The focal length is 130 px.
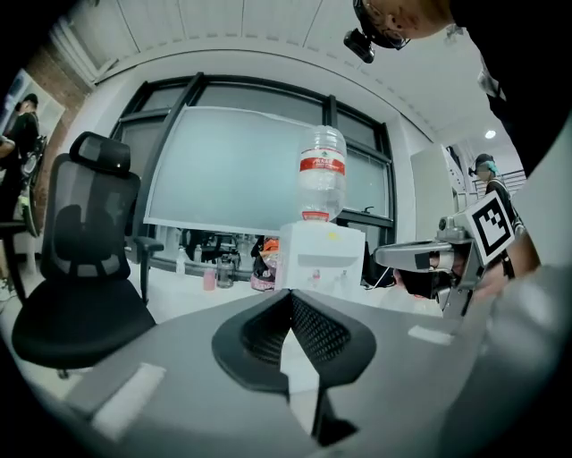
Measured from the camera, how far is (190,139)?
0.948 metres

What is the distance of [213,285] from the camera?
76.0 cm

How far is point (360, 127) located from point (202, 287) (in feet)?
8.070

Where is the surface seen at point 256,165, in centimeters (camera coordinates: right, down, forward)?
(-27.3, -53.9, 109.0)

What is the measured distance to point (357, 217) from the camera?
124.7 centimetres

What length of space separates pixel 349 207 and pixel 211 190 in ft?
4.202

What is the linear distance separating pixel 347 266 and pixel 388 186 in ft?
4.986

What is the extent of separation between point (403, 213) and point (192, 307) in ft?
6.825

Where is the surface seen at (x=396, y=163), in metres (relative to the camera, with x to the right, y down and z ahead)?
(1.375, -0.813, 1.343)

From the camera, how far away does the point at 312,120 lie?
1.299 meters

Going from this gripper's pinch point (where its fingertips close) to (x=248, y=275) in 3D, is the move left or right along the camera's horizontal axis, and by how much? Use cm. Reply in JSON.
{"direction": "left", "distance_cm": 31.2}

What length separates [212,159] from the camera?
1001 millimetres

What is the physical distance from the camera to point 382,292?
3.154ft

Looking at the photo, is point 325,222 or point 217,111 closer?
point 325,222

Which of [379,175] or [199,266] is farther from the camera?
[379,175]

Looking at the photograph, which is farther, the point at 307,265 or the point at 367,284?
the point at 367,284

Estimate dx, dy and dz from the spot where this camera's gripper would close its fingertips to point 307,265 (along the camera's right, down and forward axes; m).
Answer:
(0.063, 0.079, 0.350)

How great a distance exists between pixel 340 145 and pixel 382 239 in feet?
4.625

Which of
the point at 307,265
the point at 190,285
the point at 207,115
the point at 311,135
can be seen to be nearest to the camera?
the point at 307,265

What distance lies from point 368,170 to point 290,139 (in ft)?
3.161

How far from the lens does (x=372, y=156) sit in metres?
1.343

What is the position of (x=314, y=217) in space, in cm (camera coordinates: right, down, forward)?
(10.0, -3.6, 50.5)

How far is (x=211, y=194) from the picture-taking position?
100.3 cm

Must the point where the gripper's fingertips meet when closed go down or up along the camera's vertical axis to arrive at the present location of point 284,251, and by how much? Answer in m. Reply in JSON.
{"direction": "down", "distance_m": 0.036}

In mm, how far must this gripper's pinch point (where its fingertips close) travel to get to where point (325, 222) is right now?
392

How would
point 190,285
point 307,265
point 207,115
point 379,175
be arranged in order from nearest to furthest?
point 307,265
point 190,285
point 207,115
point 379,175

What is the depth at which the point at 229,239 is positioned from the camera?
1.123 meters
